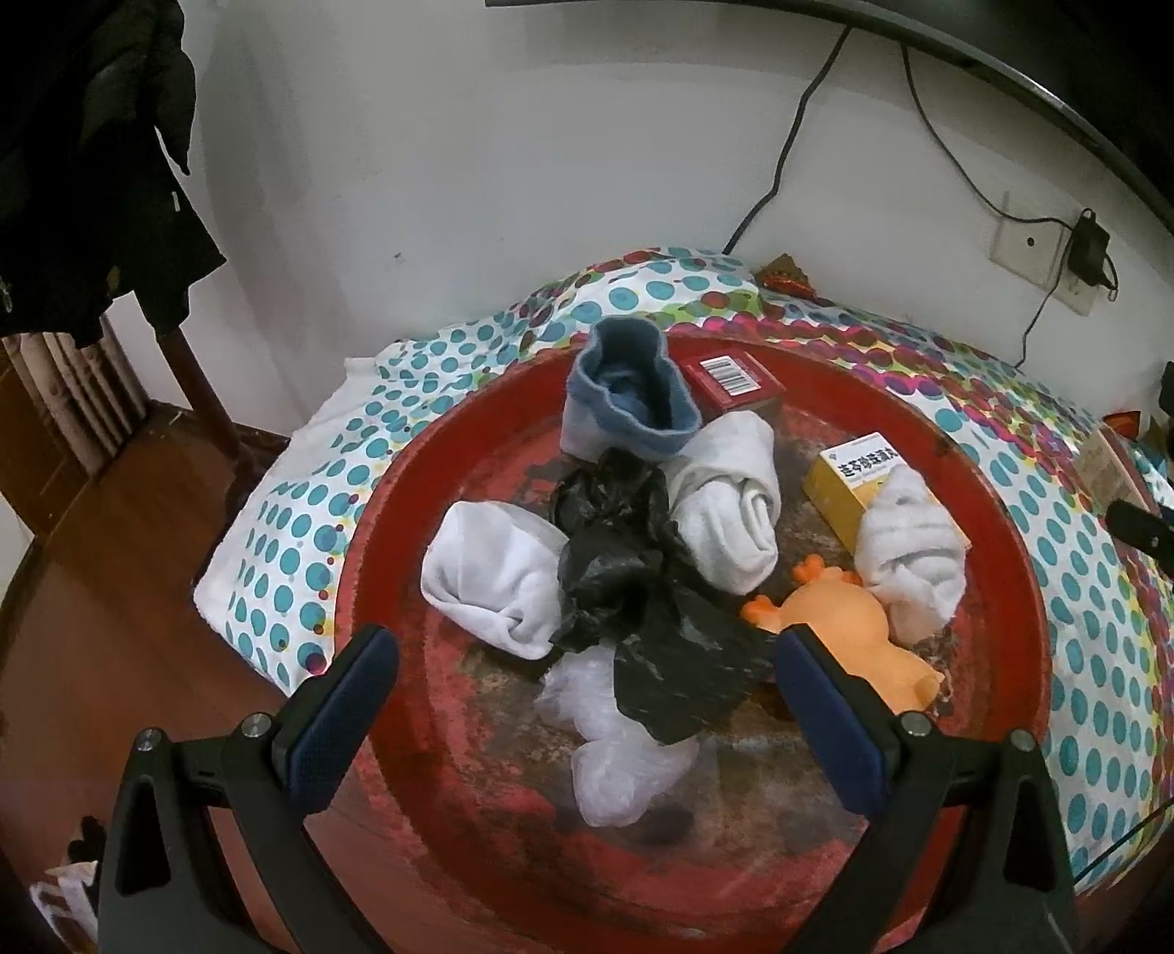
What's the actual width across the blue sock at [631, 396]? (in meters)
I'd estimate 0.047 meters.

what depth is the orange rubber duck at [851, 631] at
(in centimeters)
13.4 centimeters from the camera.

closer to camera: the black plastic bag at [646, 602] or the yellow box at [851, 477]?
The black plastic bag is the nearer one.

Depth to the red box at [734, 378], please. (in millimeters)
Around 223 millimeters.

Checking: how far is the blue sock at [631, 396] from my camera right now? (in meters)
About 0.186 meters.

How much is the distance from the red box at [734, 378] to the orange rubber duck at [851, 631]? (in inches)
It's about 5.6 inches.

